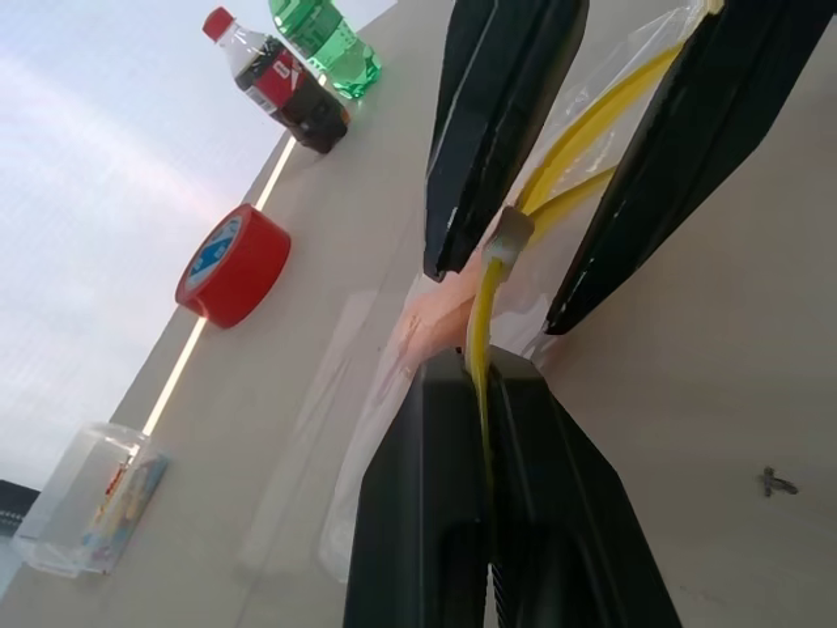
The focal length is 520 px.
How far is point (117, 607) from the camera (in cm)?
32.3
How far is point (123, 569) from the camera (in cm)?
34.6
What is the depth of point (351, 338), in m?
0.304
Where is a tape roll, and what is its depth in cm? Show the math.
Pixel: (237, 264)
Opposite edges: (202, 315), (268, 219)
Size in pixels = sqrt((268 - 202)^2 + (315 - 219)^2) = 116 px
True size: about 10.0 cm
Distance from the camera = focal length * true size / size in pixels = 520 * 10.0 / 116 = 44.8 cm
